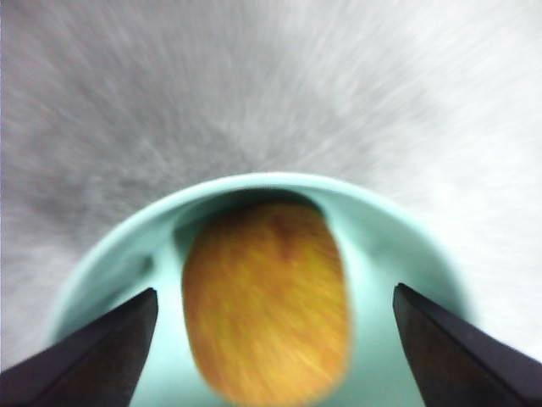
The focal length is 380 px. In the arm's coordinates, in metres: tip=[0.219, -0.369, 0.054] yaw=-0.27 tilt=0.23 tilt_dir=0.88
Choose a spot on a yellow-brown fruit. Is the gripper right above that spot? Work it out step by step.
Yellow-brown fruit: pixel (267, 297)
Spot straight below the gripper: (280, 296)
Offset right in the image ≈ -0.005 m
Offset up in the image ≈ 0.003 m
Image right, in the arm's axes = (cos(yaw), sin(yaw)) = (cos(-0.27), sin(-0.27)) = (0.964, -0.267)
Image up, in the arm's axes = (-sin(yaw), cos(yaw)) = (0.267, 0.964)
Move = offset right × image right + offset up × image up = -0.005 × (0.964, -0.267) + 0.003 × (0.267, 0.964) = (-0.004, 0.004) m
New position = tip + move = (0.219, -0.369) + (-0.004, 0.004) = (0.215, -0.365) m
Length of the move = √((-0.004)² + 0.004²) = 0.006 m
Lined up (within 0.02 m)? 0.006 < 0.02, so yes
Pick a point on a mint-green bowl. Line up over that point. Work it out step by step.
Mint-green bowl: pixel (398, 246)
Spot straight below the gripper: (280, 296)
Offset right in the image ≈ 0.051 m
Offset up in the image ≈ 0.007 m
Image right, in the arm's axes = (cos(yaw), sin(yaw)) = (cos(-0.27), sin(-0.27)) = (0.964, -0.267)
Image up, in the arm's axes = (-sin(yaw), cos(yaw)) = (0.267, 0.964)
Move = offset right × image right + offset up × image up = 0.051 × (0.964, -0.267) + 0.007 × (0.267, 0.964) = (0.051, -0.007) m
New position = tip + move = (0.219, -0.369) + (0.051, -0.007) = (0.270, -0.376) m
Length of the move = √(0.051² + (-0.007)²) = 0.051 m
Already lined up (within 0.02 m)? 0.051 ≥ 0.02, so no
